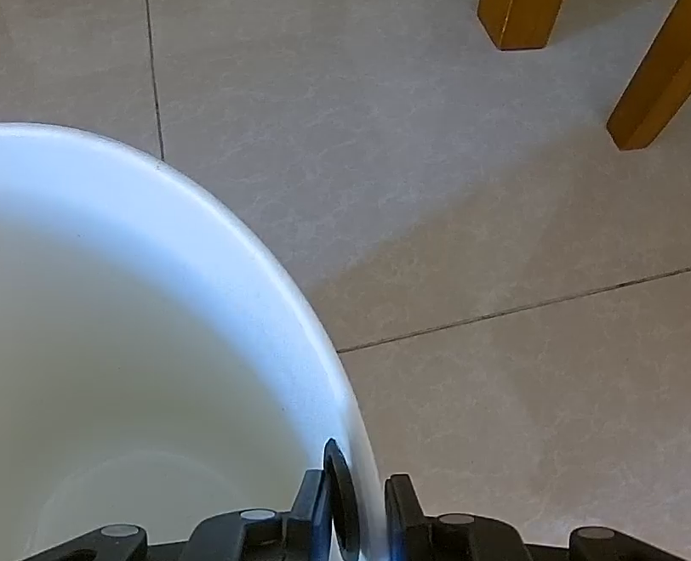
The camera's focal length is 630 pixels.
* **true distance the surface at (352, 150) to the surface at (556, 524):** 330 millimetres
* **true distance the surface at (591, 28) to the surface at (382, 327):** 423 millimetres
* **true distance the surface at (345, 59) to the surface at (289, 47):** 55 millimetres
* **depth at the surface at (382, 327):** 444 millimetres
* **the surface at (352, 150) camera range:** 515 millimetres
* **nearer of the surface at (345, 59) and the surface at (556, 524):** The surface at (556, 524)
